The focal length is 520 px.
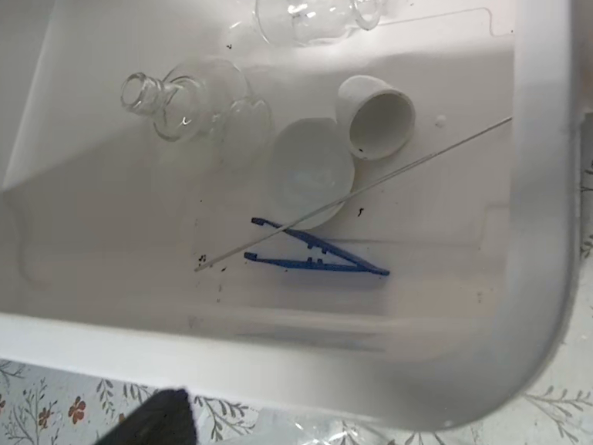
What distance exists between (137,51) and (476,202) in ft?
0.804

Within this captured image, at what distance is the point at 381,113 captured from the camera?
0.300 metres

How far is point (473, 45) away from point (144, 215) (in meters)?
0.245

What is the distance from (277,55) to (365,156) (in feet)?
0.398

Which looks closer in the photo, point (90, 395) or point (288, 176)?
point (288, 176)

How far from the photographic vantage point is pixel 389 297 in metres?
0.310

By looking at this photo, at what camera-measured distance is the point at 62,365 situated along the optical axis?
18.3 centimetres

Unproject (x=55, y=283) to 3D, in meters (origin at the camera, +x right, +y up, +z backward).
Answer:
(-0.122, -0.026, -0.336)

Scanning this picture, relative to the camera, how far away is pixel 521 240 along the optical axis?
100 millimetres

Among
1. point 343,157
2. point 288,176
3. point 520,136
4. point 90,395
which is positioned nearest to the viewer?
point 520,136

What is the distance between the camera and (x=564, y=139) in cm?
9.7

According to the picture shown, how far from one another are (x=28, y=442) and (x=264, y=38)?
0.330 meters

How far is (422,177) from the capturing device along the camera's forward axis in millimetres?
303

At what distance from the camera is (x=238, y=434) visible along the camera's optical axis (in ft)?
1.192

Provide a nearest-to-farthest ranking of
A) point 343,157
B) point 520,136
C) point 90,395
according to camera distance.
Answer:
point 520,136 → point 343,157 → point 90,395

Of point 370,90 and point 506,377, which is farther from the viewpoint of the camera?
point 370,90

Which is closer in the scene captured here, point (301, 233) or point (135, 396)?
point (301, 233)

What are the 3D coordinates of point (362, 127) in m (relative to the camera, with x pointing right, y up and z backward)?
(0.038, 0.052, -0.303)

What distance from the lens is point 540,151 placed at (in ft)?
0.325

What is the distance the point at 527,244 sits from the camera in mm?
99

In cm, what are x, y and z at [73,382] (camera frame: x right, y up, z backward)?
(-15.2, -10.4, -46.7)

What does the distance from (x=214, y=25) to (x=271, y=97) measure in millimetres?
84

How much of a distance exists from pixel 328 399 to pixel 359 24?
26.5 centimetres
